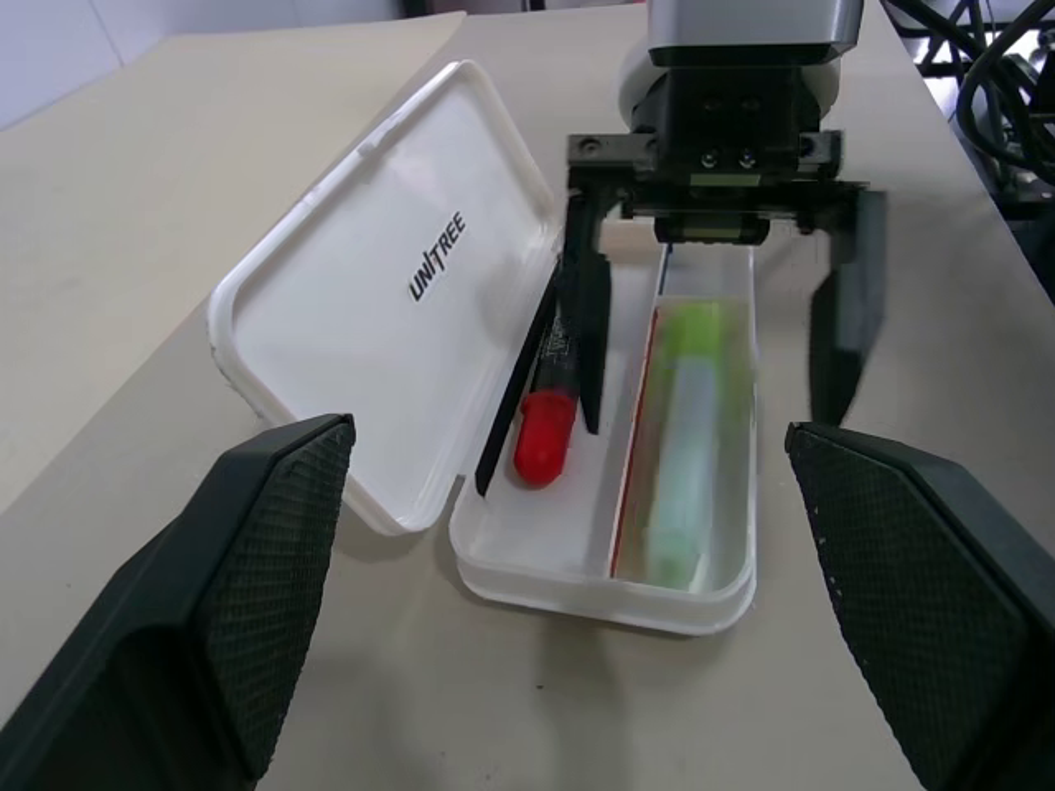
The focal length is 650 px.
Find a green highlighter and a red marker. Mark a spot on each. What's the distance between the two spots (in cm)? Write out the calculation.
Green highlighter: at (679, 526), depth ≈ 18.5 cm
Red marker: at (551, 404), depth ≈ 22.0 cm
Offset across the image ≈ 4.9 cm
Depth offset = 22.0 − 18.5 = 3.5 cm
Distance = √(offset across the image² + depth offset²) = √(4.9² + 3.5²) = 6.0 cm
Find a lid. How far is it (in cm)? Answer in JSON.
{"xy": [383, 305], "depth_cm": 20.3}
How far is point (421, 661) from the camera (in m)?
0.175
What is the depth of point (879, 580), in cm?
7.7
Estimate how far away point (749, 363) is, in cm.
23.2
